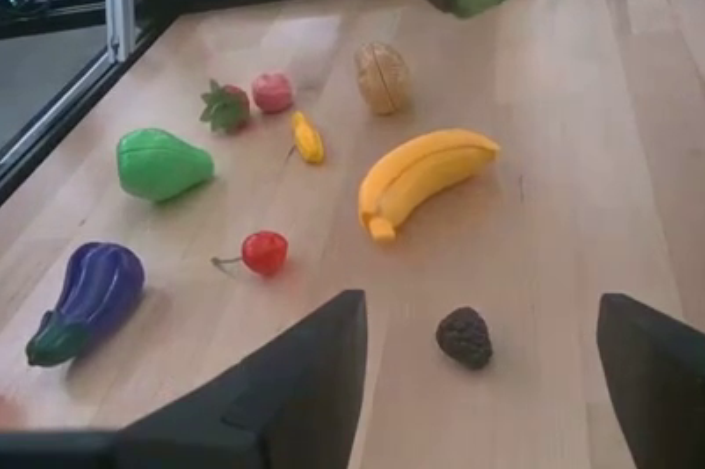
- Holding the camera still, in which sideways direction must the small dark berry be moved to be centred in the image?
A) left
B) right
- A) left
- Is the small dark berry wider than 2 inches across?
A) No
B) Yes
- A) No
